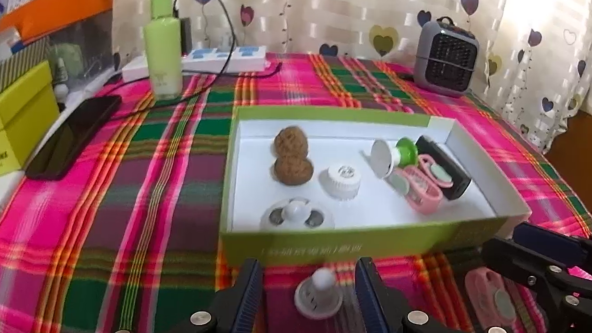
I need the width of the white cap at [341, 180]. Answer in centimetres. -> ~2.9 cm.
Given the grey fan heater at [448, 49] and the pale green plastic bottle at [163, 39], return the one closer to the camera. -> The pale green plastic bottle.
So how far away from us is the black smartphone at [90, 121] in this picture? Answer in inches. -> ~9.6 in.
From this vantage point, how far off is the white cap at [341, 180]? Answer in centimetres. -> ~19.9 cm.
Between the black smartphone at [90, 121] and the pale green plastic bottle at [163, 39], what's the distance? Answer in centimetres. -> ~13.2 cm.
